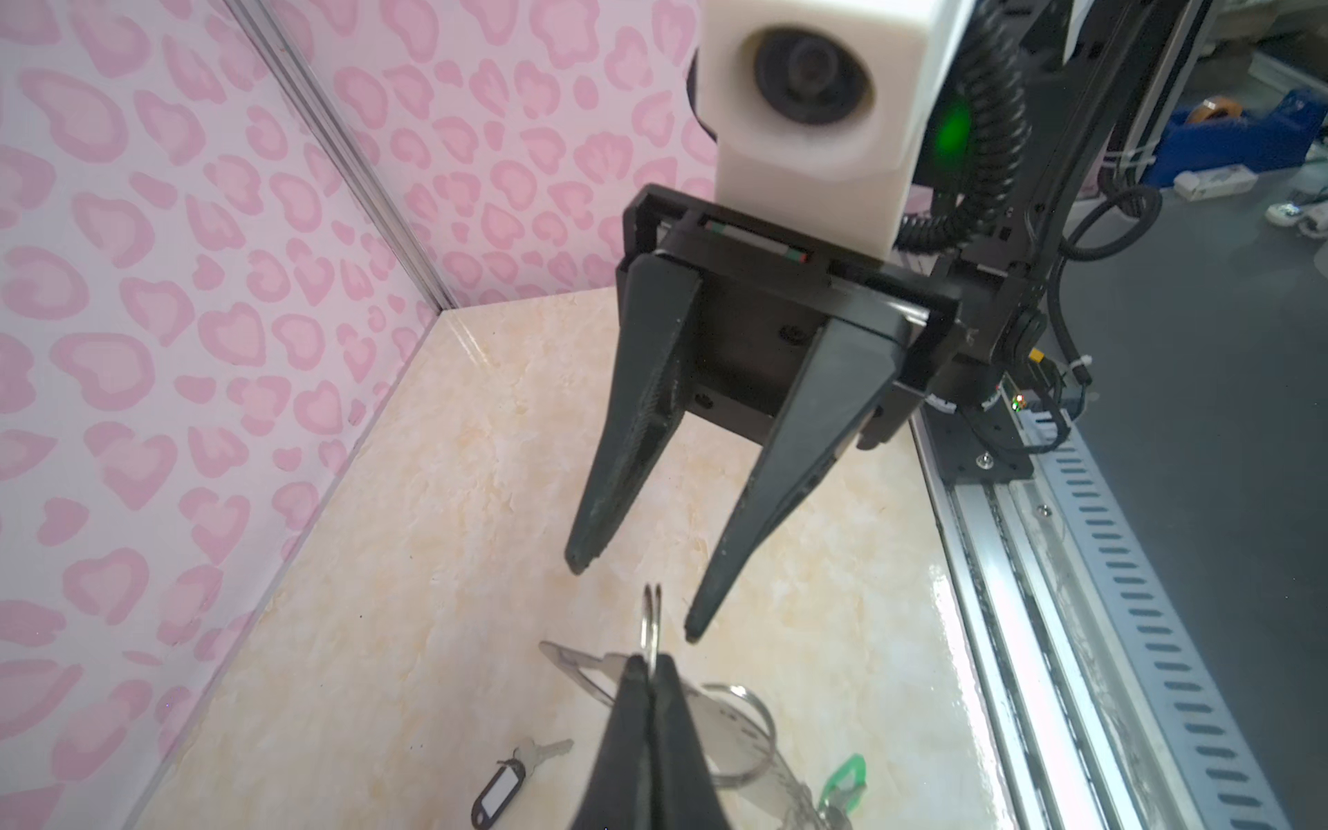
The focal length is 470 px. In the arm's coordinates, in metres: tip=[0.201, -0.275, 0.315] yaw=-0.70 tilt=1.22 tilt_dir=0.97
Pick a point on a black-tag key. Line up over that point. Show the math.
Black-tag key: at (500, 787)
Where the gripper would land: (758, 811)
Offset right in the picture ≈ -0.196 m
Offset up in the picture ≈ 0.020 m
Picture right, in the arm's axes = (cos(yaw), sin(yaw)) = (cos(-0.70), sin(-0.70)) = (0.765, -0.644)
Picture up, in the arm's axes = (-sin(yaw), cos(yaw)) = (0.644, 0.765)
Move = offset right · picture right + offset up · picture up = -0.196 · (0.765, -0.644) + 0.020 · (0.644, 0.765) = (-0.137, 0.142) m
Goal = tip + move = (0.201, -0.275) + (-0.137, 0.142) = (0.064, -0.133) m
Distance to move = √((-0.137)² + 0.142²) = 0.197 m
Already lined up (within 0.02 m)? 0.197 ≥ 0.02, so no
